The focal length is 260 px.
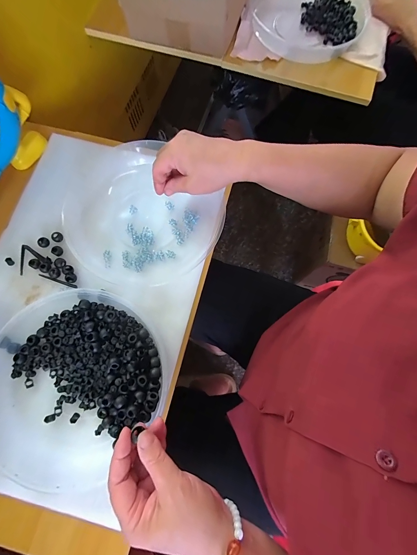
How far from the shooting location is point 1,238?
41.8 centimetres

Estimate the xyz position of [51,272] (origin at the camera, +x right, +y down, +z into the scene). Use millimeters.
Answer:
(-236, -7, 389)

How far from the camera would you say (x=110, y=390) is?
329mm

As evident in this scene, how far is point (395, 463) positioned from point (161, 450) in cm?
19.2

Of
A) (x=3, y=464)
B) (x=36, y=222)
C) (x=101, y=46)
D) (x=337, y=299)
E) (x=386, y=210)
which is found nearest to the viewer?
(x=337, y=299)

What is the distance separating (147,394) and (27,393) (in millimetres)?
164

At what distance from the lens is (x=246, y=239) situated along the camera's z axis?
1040mm

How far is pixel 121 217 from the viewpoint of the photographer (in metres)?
0.414

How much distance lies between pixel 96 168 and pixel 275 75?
1.343 feet

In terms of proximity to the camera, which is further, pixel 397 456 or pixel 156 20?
pixel 156 20

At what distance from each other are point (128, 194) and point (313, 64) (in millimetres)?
475

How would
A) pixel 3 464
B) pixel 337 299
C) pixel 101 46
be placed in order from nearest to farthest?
pixel 337 299
pixel 3 464
pixel 101 46

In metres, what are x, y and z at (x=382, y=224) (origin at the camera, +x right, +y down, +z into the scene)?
(0.260, -0.079, 0.386)

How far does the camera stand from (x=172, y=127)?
1.150m

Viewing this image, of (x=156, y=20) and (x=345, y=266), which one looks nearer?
(x=156, y=20)

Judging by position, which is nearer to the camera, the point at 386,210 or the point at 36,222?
the point at 386,210

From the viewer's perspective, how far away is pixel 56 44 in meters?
0.608

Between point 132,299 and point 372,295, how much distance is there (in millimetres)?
296

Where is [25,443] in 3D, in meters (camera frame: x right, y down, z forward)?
(-0.223, 0.204, 0.314)

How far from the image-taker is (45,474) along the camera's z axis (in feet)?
0.972

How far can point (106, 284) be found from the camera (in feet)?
1.259

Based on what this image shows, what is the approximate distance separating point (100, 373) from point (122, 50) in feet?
2.347

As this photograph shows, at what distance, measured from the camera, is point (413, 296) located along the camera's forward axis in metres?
0.219
